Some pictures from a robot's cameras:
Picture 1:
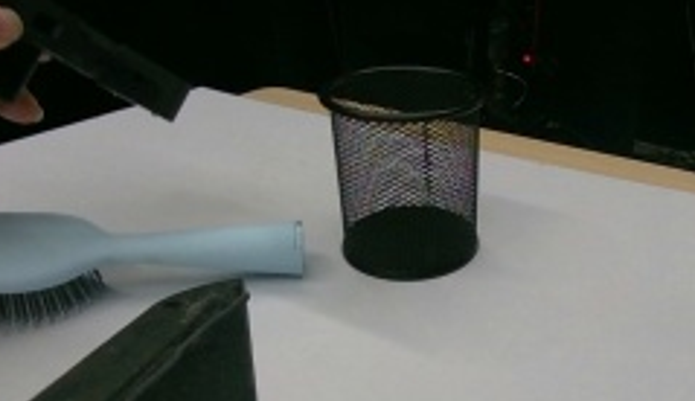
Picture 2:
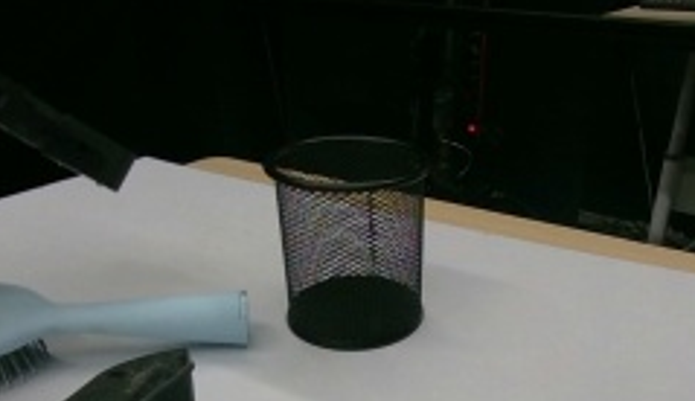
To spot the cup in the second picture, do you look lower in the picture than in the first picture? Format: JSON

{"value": "yes"}

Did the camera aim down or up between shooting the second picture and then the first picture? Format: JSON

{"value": "down"}

